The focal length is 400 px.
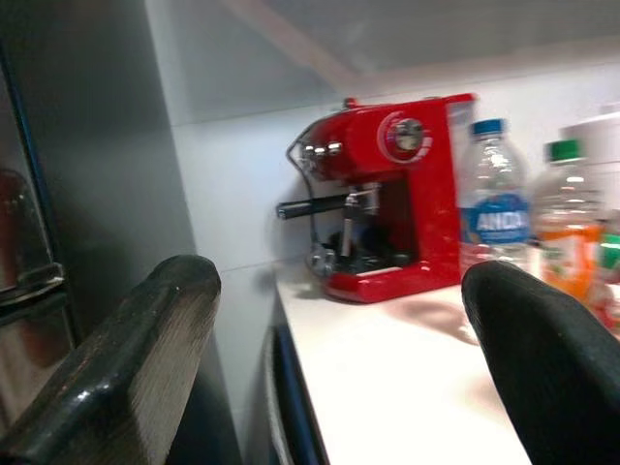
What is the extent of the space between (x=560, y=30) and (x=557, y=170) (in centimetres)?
66.3

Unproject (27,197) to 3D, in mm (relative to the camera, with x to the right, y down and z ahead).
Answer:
(-151, -20, 209)

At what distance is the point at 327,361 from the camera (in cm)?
40.3

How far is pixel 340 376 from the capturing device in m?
0.37

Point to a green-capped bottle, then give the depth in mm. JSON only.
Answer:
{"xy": [562, 228], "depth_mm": 381}

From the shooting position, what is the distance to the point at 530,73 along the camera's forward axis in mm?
844

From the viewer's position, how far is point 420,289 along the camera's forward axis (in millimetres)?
564

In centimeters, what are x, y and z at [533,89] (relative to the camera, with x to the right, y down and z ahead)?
(47.9, -31.2, 84.7)

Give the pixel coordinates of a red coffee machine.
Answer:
[387, 212]

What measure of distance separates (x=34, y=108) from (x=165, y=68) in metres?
0.51

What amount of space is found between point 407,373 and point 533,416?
0.29 m

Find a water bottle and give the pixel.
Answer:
(490, 212)

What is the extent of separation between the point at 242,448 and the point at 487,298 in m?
0.83

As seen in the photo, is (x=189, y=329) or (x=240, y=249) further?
(x=240, y=249)

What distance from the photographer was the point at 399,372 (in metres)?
0.35

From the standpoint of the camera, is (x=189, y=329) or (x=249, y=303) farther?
(x=249, y=303)

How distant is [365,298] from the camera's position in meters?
0.56

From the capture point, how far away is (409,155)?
545 millimetres

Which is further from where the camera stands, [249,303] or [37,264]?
[249,303]

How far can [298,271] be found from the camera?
2.501 feet
